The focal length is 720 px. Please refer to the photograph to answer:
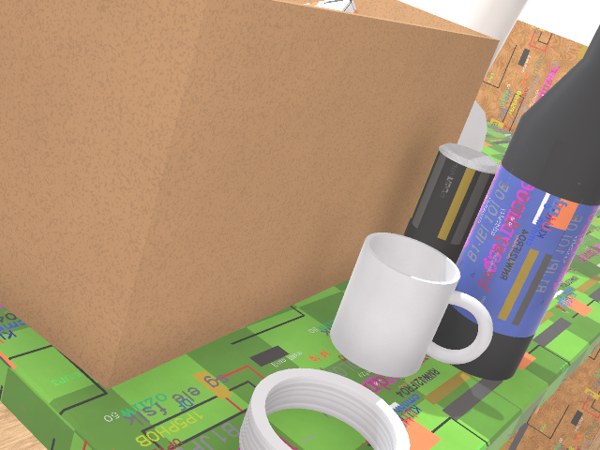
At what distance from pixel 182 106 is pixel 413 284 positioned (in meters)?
0.21

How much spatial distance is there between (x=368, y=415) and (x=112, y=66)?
242 millimetres

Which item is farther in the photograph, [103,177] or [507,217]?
[507,217]

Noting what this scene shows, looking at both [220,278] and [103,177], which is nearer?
[103,177]

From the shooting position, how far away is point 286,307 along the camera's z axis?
1.769ft

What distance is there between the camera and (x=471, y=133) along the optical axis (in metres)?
0.76

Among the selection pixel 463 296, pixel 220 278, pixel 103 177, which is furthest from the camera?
pixel 463 296

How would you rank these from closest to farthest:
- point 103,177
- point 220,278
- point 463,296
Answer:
point 103,177 → point 220,278 → point 463,296

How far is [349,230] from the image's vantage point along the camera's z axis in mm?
568

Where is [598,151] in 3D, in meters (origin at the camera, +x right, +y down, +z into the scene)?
(0.197, -0.048, 0.464)

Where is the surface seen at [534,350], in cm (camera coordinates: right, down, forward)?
(20.0, 10.7, 60.4)

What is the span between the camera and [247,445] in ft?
1.24

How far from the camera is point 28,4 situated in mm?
383

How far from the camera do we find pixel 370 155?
0.53 meters

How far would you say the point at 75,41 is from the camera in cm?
36.8

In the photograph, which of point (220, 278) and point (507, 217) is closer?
point (220, 278)

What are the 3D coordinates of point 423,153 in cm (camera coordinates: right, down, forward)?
(10.7, -6.2, 62.1)

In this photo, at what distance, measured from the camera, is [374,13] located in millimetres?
702

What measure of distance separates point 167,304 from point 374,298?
14.5 cm

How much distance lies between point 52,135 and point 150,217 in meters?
0.08

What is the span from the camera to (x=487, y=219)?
51.1 cm

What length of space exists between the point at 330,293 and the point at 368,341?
9.9 cm

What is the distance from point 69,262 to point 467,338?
288 mm
